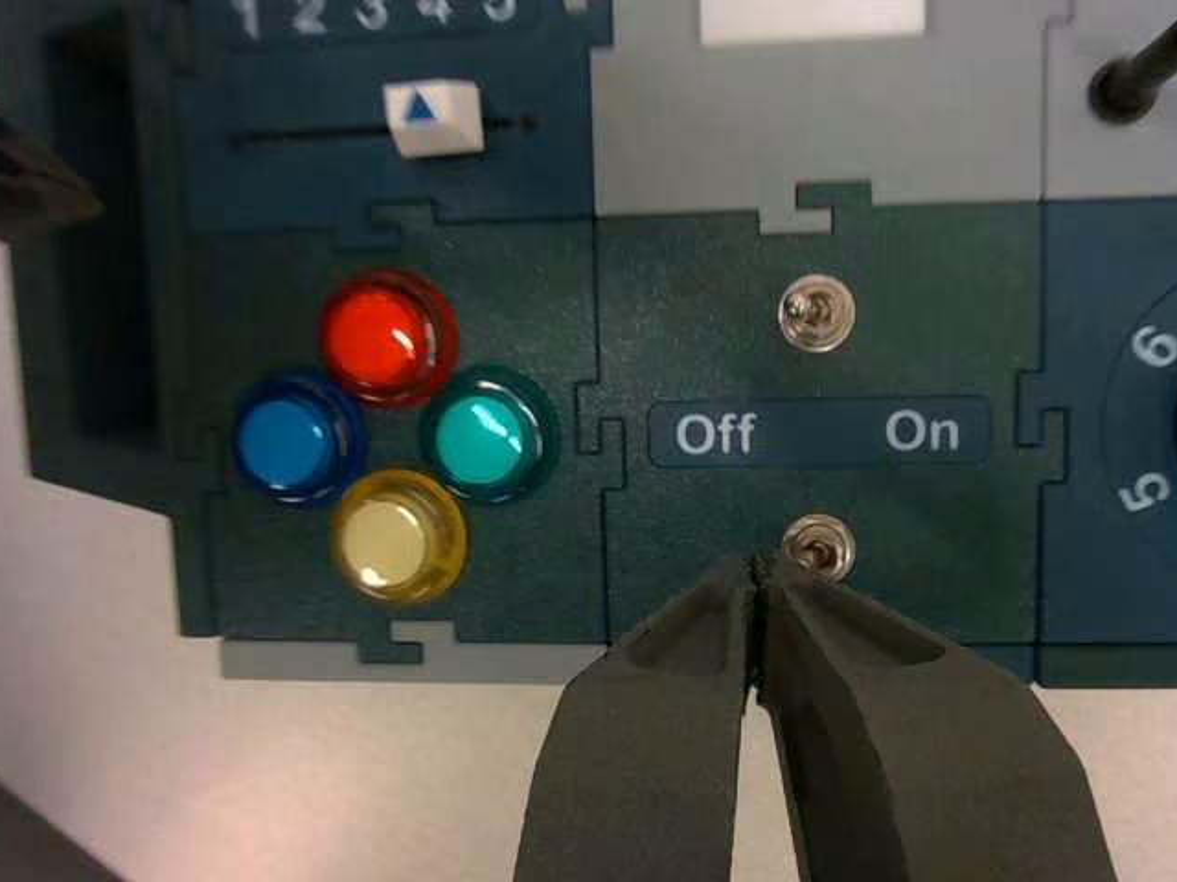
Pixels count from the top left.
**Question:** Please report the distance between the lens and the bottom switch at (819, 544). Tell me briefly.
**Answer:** Approximately 17.7cm.

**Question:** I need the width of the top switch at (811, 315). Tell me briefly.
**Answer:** About 1.7cm, judging by the image.

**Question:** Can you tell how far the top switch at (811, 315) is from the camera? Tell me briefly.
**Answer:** Estimated at 17.4cm.

